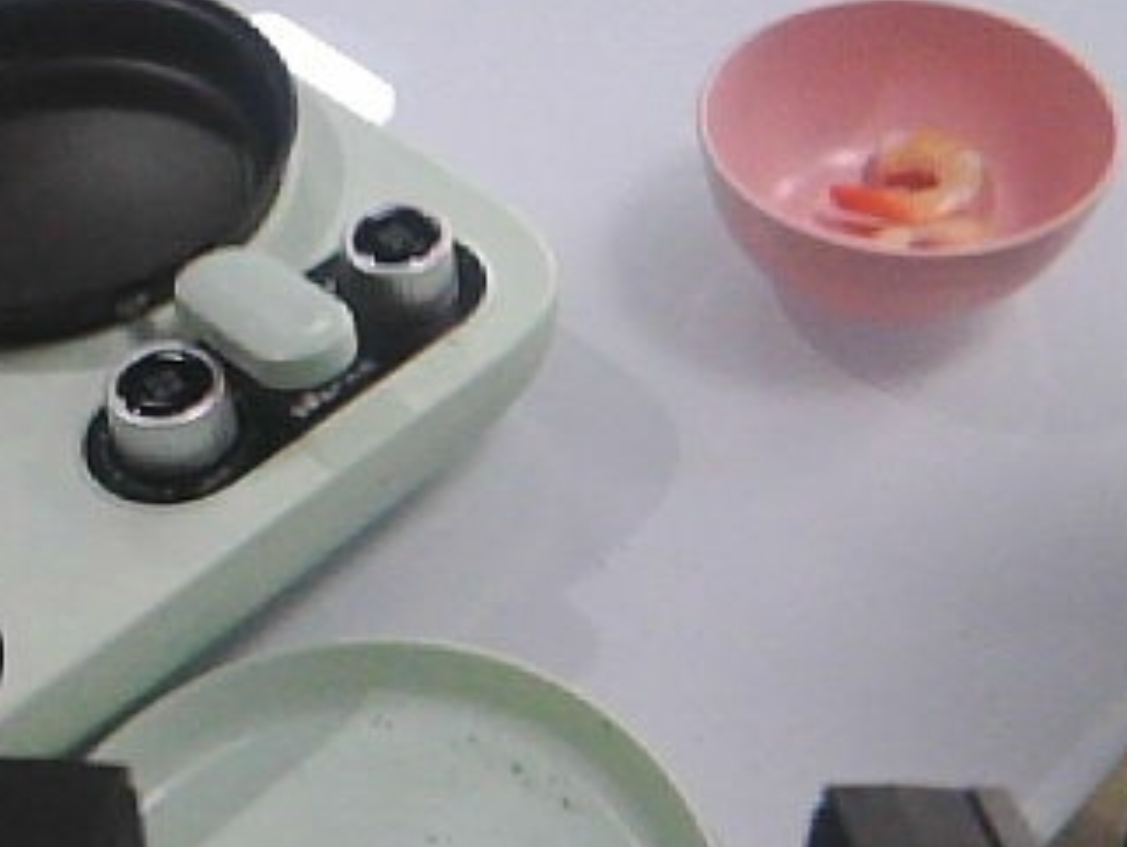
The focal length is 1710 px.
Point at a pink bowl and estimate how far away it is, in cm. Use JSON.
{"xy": [796, 117], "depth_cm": 60.7}
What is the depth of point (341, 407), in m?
0.48
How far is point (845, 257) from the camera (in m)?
0.52
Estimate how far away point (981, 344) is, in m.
0.57
